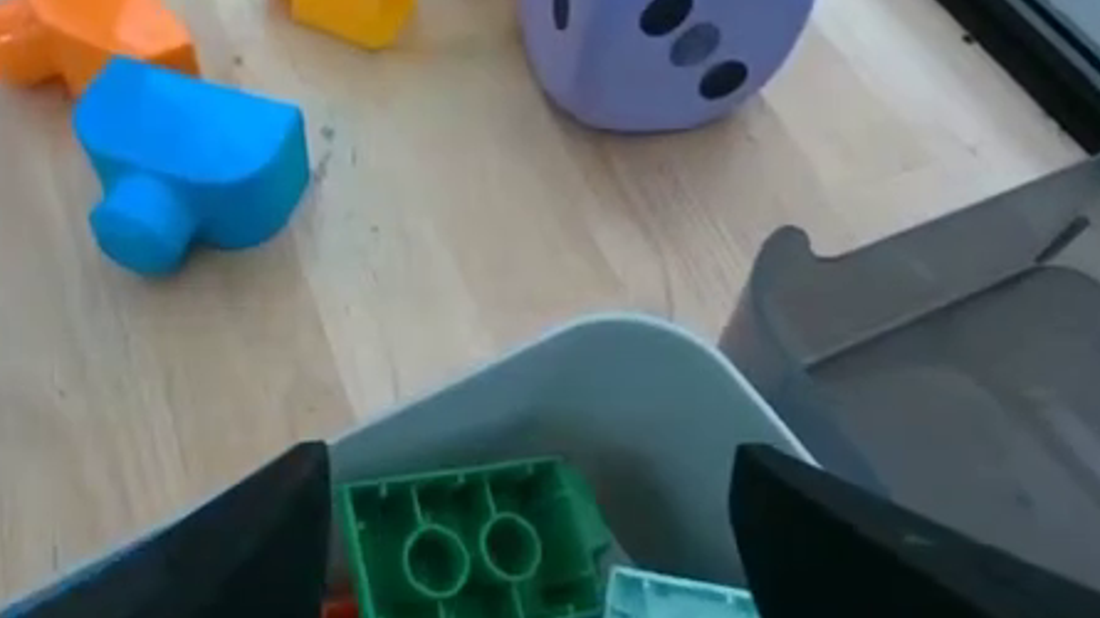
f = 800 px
If you walked around to the far side and faced the camera, would the green block at column 463, row 557 be on your right or left relative to the blue block at column 189, row 156?
[1] right [2] left
2
From the camera's own point of view, is the blue block at column 189, row 156 toward its left or right?
[1] left [2] right
1
If the orange block at column 67, row 16 and the green block at column 463, row 557 traded places, would the green block at column 463, row 557 then be on the right or left of the orange block at column 67, row 16 in the photo?
[1] right [2] left
2
If an editor dragged the two together until they overlapped, respecting occlusion by depth, which of the green block at column 463, row 557 or the blue block at column 189, row 156 would stay fully visible?
[1] the blue block [2] the green block
2
Would a depth camera at this viewpoint give the blue block at column 189, row 156 a greater depth reading than the green block at column 463, row 557?
[1] no [2] yes
2
